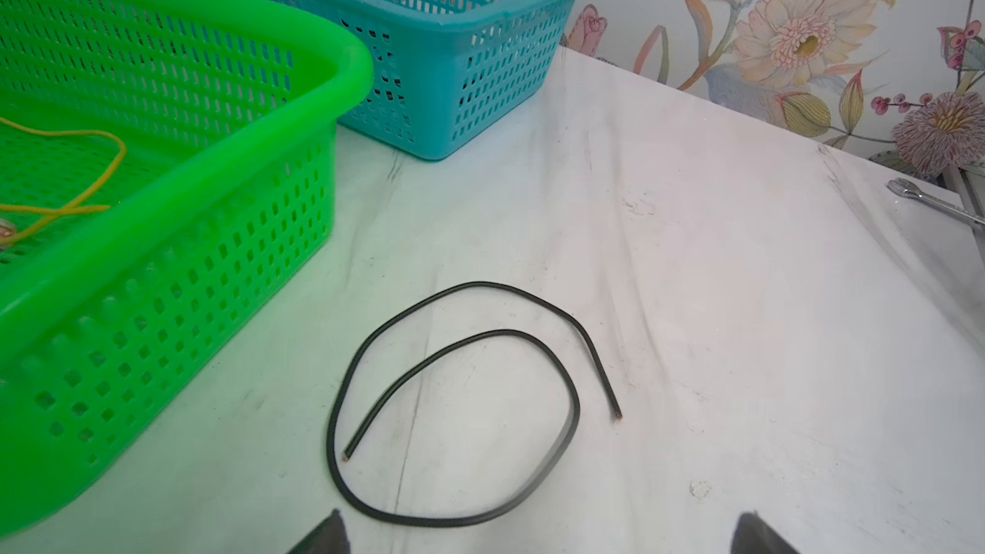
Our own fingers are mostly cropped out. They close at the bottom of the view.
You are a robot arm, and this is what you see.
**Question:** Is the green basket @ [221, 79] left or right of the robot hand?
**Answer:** left

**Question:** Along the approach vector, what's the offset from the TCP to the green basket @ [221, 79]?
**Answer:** around 20.4 cm

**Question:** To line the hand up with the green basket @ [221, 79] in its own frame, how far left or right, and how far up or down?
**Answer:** left: 18.4 cm; up: 8.9 cm

